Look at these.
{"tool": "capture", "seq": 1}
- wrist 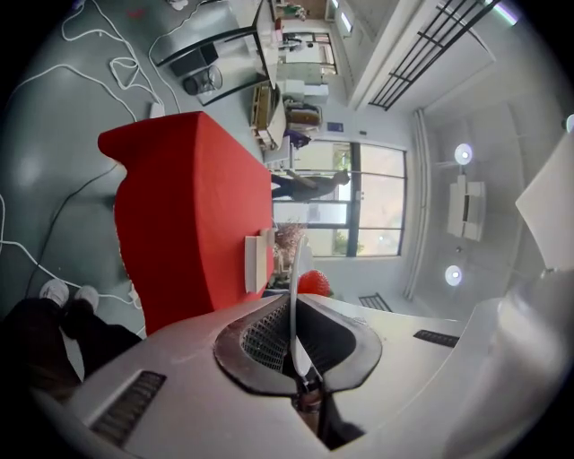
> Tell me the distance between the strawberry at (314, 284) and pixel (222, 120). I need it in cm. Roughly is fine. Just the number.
215
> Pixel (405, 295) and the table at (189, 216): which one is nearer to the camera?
table at (189, 216)
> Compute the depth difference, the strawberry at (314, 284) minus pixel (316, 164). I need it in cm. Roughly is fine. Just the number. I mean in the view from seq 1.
-346
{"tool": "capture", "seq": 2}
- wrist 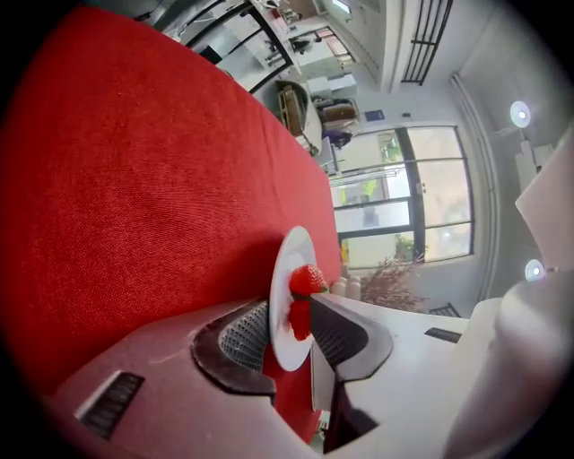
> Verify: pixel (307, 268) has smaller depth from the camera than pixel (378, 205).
Yes.
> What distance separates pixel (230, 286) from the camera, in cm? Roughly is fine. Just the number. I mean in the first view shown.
37
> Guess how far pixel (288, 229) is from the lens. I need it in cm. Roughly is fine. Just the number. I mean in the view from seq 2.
15
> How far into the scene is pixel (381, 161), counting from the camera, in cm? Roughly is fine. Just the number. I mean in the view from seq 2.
274
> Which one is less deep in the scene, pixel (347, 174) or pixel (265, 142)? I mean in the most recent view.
pixel (265, 142)
